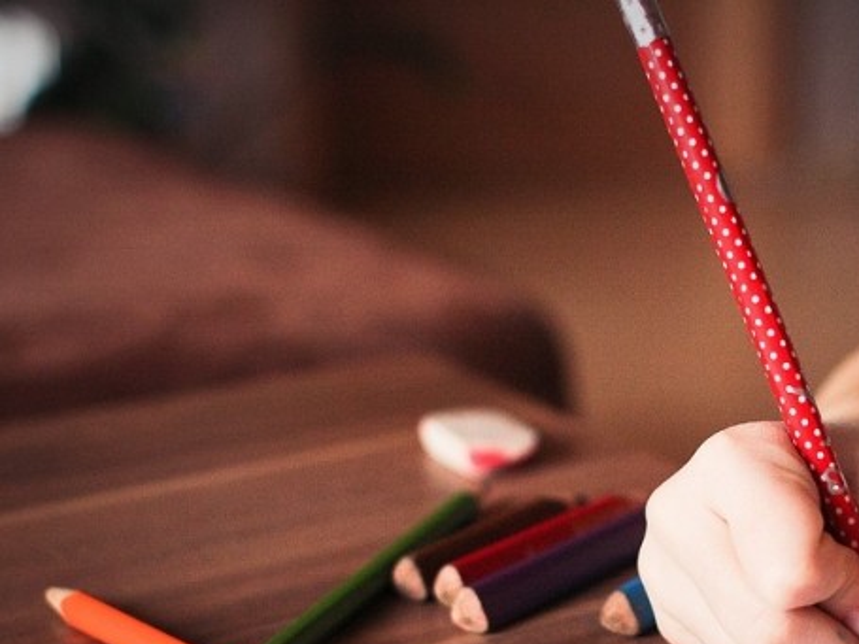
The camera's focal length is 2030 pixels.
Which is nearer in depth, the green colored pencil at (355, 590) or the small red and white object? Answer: green colored pencil
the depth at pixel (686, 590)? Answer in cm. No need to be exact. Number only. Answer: 47
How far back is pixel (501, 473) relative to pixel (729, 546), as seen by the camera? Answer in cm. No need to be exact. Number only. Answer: 16
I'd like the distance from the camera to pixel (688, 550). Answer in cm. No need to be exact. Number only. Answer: 46
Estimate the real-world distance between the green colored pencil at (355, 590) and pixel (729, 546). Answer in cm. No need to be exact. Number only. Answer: 11
